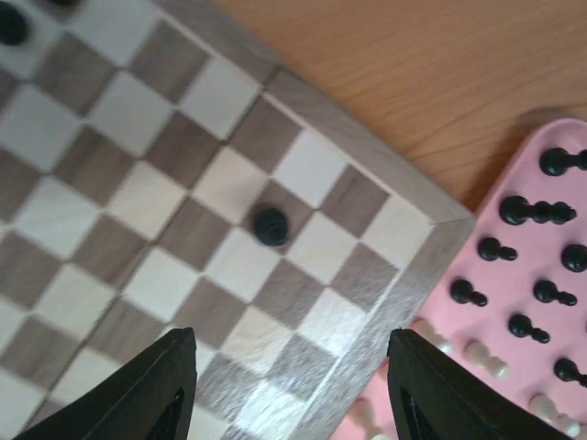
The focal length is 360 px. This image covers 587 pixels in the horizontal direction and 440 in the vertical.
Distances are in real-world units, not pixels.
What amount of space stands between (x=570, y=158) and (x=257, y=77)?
0.644 ft

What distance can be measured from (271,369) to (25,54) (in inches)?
7.63

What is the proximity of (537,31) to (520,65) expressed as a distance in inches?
0.94

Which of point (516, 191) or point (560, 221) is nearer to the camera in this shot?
point (560, 221)

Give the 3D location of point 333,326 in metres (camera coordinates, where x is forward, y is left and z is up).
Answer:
(0.198, -0.024, -0.058)

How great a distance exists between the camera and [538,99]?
233mm

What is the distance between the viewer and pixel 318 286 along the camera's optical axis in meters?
0.194

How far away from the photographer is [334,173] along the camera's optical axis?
18.9 cm

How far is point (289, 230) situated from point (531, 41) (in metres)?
0.200

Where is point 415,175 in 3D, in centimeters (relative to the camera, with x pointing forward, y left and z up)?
(19.7, -6.9, 2.6)

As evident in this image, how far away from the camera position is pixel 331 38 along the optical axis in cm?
20.7

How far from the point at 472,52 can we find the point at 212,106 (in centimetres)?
16.7

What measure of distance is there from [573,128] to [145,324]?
28.2cm

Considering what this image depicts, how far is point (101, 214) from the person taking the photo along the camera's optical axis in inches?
6.78

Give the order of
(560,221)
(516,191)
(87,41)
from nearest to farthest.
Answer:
(87,41) → (560,221) → (516,191)

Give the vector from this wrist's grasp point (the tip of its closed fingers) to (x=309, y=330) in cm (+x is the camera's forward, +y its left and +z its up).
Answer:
(10.1, -1.0, -2.5)

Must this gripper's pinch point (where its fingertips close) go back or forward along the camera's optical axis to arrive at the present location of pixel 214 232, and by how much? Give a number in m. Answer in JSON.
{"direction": "forward", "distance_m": 0.086}

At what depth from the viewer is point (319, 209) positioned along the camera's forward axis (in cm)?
19.0

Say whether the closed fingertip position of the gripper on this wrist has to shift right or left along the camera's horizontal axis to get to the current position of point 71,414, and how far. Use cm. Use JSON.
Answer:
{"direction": "left", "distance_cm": 3.5}

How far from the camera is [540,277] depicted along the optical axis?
243mm

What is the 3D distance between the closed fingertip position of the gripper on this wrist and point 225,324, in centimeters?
10.1

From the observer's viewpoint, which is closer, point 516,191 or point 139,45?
point 139,45

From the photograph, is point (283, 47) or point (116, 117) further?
point (283, 47)

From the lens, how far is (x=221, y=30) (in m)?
0.173

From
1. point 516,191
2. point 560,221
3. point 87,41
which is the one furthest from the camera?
point 516,191

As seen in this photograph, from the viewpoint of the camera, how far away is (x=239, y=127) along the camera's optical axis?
0.179 meters

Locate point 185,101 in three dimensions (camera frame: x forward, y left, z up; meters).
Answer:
(0.173, 0.051, 0.058)
